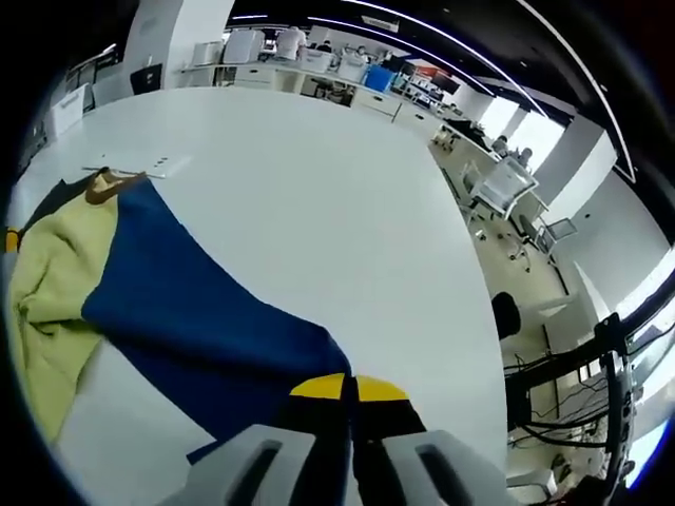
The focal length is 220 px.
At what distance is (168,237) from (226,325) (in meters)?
0.106

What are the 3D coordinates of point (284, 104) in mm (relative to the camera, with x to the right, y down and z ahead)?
(-166, -445, 455)

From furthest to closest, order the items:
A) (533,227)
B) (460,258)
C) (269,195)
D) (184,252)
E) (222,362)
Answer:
(533,227)
(460,258)
(269,195)
(184,252)
(222,362)

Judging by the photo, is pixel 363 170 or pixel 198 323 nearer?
pixel 198 323

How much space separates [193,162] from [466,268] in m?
0.401

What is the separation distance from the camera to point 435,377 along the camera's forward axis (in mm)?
165

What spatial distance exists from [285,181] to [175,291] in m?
0.180

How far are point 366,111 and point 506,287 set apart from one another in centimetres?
200.6

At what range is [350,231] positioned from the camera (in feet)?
0.767

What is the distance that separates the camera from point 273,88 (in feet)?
4.782

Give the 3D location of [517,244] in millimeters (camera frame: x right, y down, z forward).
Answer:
(2294, -361, 2326)

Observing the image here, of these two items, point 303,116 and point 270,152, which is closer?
point 270,152

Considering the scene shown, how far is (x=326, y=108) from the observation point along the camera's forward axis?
0.526 m

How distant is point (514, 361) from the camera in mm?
1212

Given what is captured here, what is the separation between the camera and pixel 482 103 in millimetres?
3595

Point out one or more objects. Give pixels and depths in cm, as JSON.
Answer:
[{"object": "blue panel", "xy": [200, 316], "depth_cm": 13.1}]

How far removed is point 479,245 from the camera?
1.869 meters

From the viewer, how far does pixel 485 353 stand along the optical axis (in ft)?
0.649
